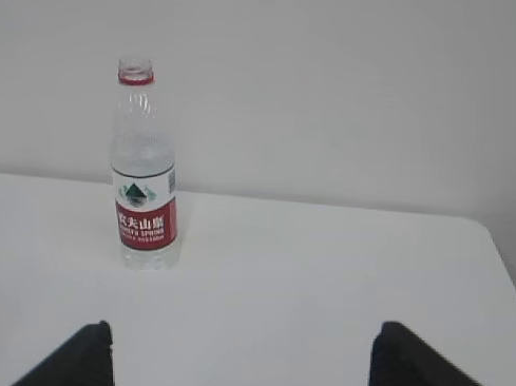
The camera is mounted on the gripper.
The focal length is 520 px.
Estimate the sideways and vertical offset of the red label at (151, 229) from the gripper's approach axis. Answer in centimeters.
Move the gripper 8.3 centimeters left and 14.3 centimeters down.
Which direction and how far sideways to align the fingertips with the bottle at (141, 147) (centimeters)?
8.5 centimeters left, roughly.
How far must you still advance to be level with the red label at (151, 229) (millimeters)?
The red label at (151, 229) is 390 millimeters ahead.
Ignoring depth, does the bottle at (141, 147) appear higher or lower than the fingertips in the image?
The bottle at (141, 147) is higher in the image.
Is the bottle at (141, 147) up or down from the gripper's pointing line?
To aim directly at the bottle at (141, 147), the end effector must shift, in its own frame, down.
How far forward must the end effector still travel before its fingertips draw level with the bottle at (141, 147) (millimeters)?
Roughly 384 millimeters.
